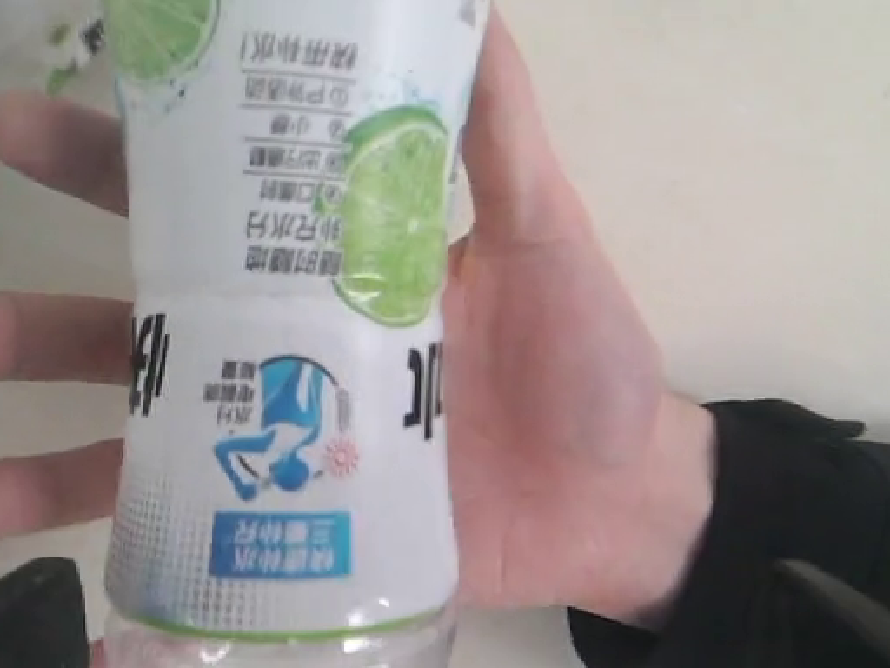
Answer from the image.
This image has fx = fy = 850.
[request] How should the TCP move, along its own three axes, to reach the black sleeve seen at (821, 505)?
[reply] right 3.9 inches, down 1.1 inches, forward 3.3 inches
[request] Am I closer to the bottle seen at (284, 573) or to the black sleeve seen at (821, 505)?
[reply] the bottle
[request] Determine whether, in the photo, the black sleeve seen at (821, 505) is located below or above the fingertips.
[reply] above
